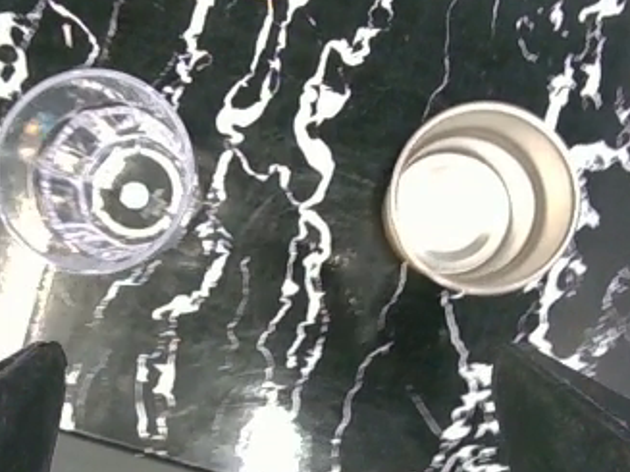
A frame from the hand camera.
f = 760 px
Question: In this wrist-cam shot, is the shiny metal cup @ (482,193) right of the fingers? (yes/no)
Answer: yes

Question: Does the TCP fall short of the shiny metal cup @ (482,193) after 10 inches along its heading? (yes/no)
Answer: no

